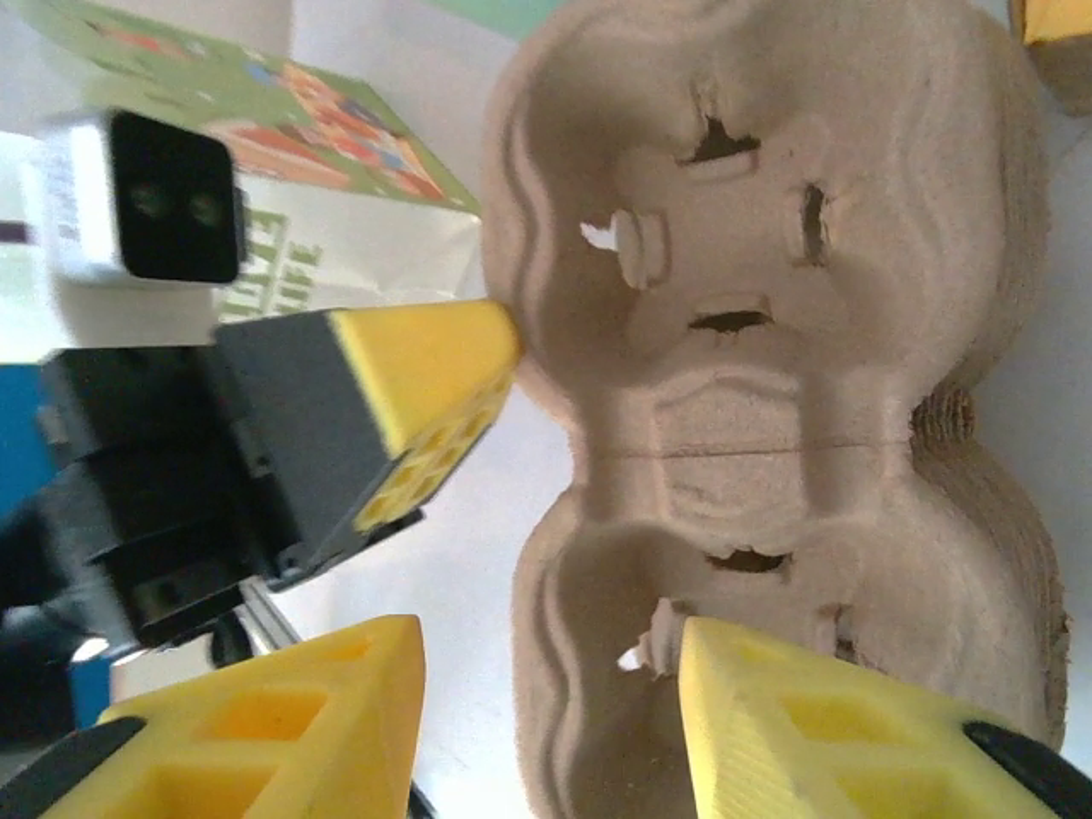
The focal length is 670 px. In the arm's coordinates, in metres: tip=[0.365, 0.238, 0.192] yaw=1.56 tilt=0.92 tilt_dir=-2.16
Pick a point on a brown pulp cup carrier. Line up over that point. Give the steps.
Brown pulp cup carrier: at (816, 178)
Where the gripper would land: (839, 553)
Offset right in the picture ~ -0.011 m
Offset up in the picture ~ 0.091 m
Picture right, in the arm's axes = (cos(yaw), sin(yaw)) = (cos(1.56), sin(1.56)) = (0.011, 1.000)
Picture up, in the arm's axes = (-sin(yaw), cos(yaw)) = (-1.000, 0.011)
Move = offset right * picture right + offset up * picture up = -0.011 * (0.011, 1.000) + 0.091 * (-1.000, 0.011) = (-0.091, -0.010) m
New position = tip + move = (0.365, 0.238) + (-0.091, -0.010) = (0.274, 0.228) m
Distance to move = sqrt((-0.091)**2 + (-0.010)**2) = 0.092 m
Already lined up (within 0.02 m)? 0.092 >= 0.02, so no
